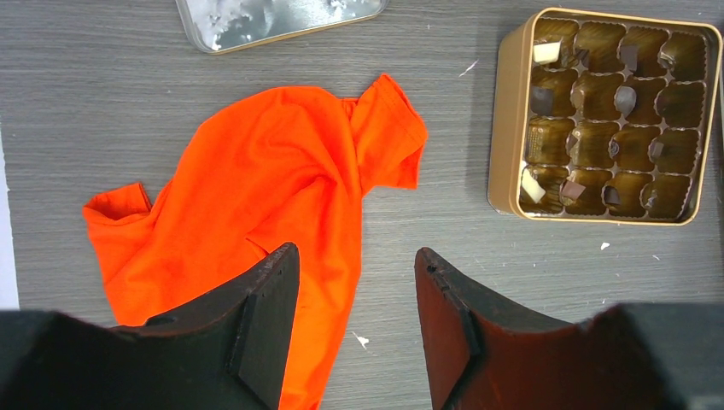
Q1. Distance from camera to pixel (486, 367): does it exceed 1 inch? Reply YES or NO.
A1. YES

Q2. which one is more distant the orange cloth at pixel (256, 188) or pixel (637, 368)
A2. orange cloth at pixel (256, 188)

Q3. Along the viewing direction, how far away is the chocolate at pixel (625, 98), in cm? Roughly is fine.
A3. 34

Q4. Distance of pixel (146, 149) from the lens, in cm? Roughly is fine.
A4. 34

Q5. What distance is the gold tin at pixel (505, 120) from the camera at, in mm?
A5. 344

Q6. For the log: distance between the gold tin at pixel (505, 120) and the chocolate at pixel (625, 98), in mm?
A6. 116

